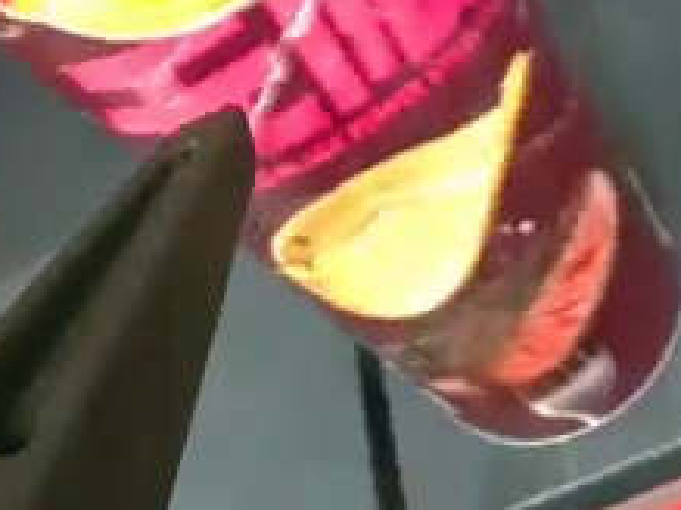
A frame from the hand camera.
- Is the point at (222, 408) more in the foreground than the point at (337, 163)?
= no
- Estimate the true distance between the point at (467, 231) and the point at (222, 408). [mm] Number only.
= 130
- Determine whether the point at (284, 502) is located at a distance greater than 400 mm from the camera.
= no
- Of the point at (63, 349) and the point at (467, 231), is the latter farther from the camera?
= yes
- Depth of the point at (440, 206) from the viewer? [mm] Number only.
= 159
